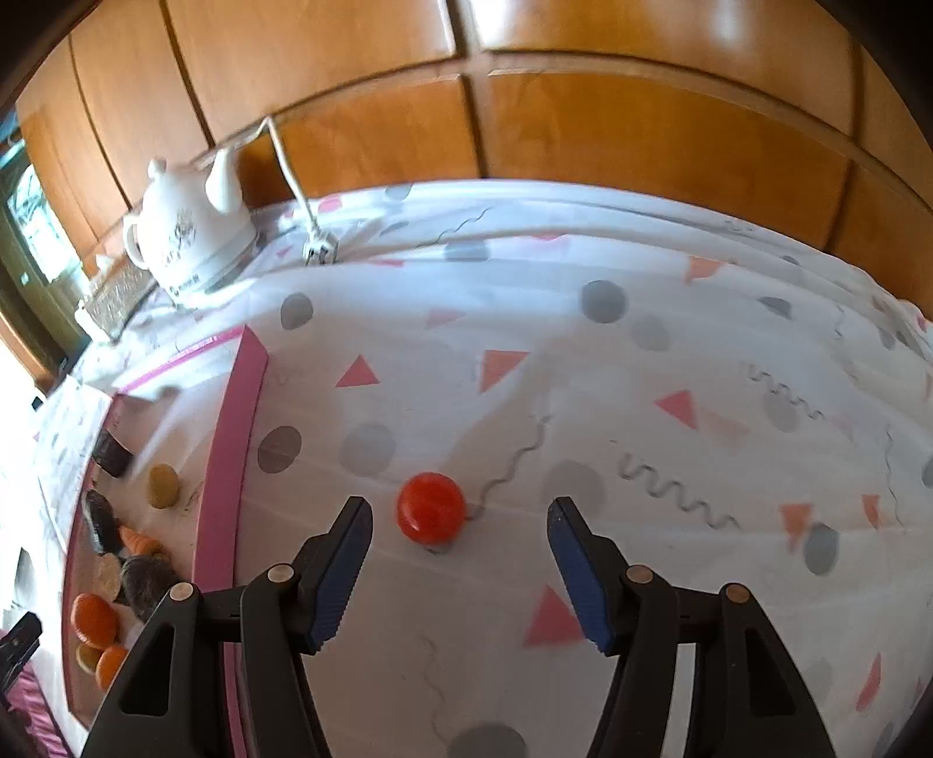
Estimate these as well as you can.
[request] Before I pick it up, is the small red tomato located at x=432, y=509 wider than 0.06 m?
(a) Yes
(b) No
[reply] (b)
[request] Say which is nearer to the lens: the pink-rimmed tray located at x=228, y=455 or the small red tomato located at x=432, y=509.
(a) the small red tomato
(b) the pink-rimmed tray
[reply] (a)
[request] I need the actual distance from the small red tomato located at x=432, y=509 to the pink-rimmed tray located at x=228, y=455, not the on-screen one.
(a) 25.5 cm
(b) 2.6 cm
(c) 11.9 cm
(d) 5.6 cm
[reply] (c)
